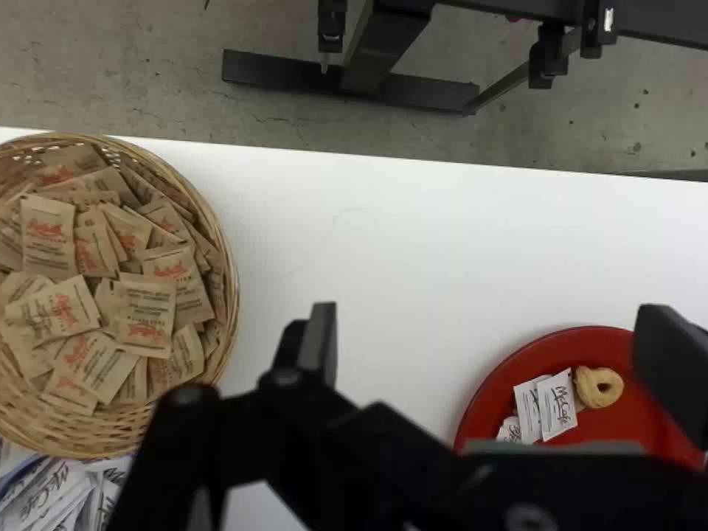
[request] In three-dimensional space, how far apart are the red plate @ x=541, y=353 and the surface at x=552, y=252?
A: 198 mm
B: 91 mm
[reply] B
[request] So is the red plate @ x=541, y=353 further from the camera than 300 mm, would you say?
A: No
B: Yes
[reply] B
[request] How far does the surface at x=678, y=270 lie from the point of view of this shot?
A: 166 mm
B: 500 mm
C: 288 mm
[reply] B
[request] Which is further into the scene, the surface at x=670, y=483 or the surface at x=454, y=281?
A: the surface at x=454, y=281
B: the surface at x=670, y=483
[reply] A
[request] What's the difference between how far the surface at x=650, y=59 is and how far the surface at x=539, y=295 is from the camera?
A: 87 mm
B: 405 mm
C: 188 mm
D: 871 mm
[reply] D
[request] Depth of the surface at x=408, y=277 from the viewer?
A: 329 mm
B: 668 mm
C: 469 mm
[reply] C
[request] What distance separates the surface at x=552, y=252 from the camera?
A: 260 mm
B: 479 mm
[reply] B
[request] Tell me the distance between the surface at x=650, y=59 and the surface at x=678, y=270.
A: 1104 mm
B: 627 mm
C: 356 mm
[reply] A
